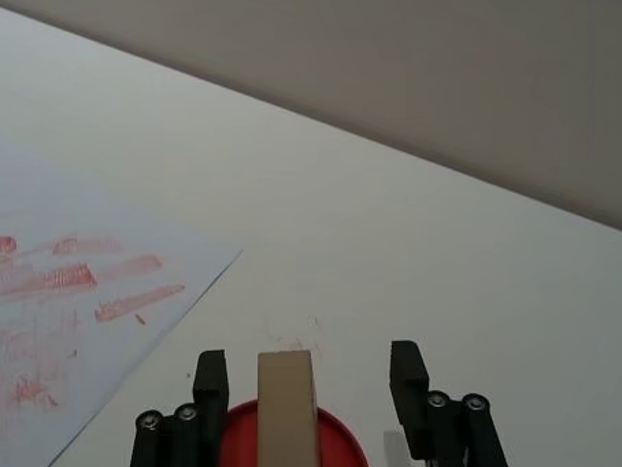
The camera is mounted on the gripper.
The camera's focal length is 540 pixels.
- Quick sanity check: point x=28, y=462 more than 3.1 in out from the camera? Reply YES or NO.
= YES
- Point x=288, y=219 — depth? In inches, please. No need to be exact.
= 12
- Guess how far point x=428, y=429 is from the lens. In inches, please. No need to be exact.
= 6
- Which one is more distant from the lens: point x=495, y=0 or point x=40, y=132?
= point x=40, y=132
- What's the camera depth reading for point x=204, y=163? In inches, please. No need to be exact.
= 14
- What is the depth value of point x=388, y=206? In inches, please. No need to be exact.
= 13
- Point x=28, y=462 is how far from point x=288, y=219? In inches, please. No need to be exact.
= 7
